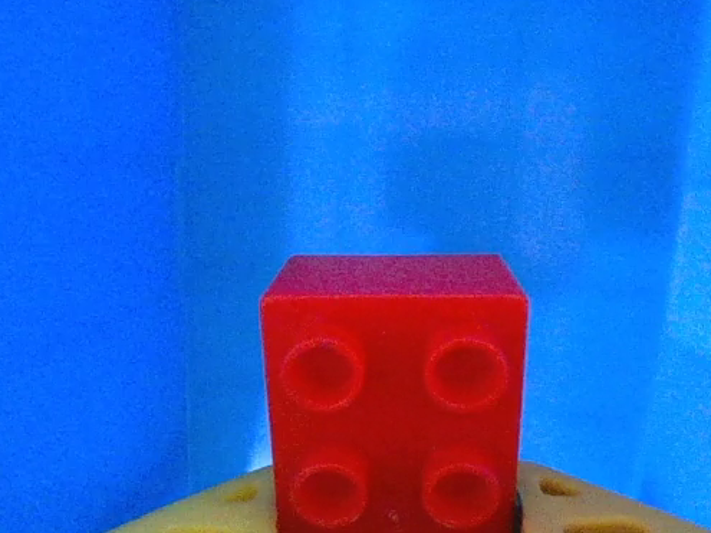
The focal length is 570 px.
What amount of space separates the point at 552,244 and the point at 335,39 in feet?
0.24

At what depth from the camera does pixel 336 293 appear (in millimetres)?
65

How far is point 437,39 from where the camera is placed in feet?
0.44

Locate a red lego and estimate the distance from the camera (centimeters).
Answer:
(394, 398), 6.6 centimeters

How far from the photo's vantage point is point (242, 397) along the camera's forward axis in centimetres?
15.7

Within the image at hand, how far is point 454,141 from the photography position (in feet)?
0.45

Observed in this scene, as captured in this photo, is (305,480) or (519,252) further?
(519,252)

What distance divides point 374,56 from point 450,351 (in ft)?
0.31

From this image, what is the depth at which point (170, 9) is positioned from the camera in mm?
138

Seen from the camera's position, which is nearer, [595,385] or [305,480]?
[305,480]

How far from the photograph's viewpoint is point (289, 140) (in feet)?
0.47

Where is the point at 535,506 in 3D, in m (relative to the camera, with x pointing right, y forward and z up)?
(0.024, 0.072, -0.032)

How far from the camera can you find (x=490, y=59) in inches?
5.26

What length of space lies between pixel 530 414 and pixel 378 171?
7.5cm

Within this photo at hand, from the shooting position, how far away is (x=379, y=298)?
0.06 m

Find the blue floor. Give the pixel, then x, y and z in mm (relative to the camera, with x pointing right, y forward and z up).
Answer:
(512, 111), at (38, 135, 37)

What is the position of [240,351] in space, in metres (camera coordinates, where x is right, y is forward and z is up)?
(-0.031, 0.155, -0.023)

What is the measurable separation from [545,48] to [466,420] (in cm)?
10.0

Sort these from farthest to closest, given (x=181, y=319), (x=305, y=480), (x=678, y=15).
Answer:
1. (x=181, y=319)
2. (x=678, y=15)
3. (x=305, y=480)
